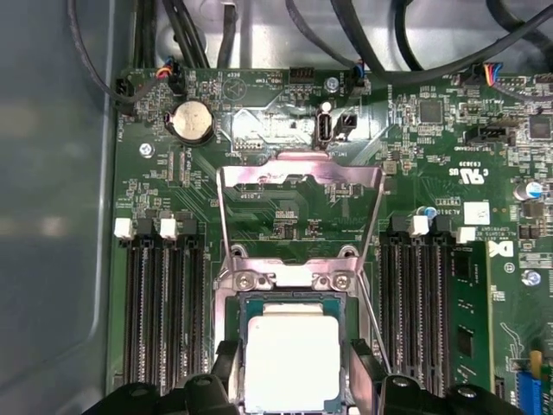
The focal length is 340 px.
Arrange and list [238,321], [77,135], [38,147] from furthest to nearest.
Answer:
[238,321], [77,135], [38,147]

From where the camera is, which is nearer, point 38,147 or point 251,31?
point 38,147

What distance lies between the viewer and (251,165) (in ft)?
0.57

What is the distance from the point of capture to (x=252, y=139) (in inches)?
6.91

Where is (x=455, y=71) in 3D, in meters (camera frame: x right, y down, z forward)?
(0.092, -0.071, 0.172)

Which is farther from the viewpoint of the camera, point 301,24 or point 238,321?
point 238,321

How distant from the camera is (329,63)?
191mm

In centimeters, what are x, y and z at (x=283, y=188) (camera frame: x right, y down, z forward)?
(0.5, -1.1, 17.4)

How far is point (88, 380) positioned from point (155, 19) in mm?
193

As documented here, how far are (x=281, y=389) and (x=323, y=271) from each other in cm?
5.7

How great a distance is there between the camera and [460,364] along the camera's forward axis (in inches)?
6.08

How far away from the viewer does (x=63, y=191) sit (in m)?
0.14

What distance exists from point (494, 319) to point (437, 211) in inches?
2.39

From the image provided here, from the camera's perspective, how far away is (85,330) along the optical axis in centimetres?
15.2

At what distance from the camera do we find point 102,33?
0.16 metres

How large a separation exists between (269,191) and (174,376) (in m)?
0.10

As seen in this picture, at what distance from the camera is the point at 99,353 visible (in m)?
0.16

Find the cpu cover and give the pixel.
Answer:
(302, 173)
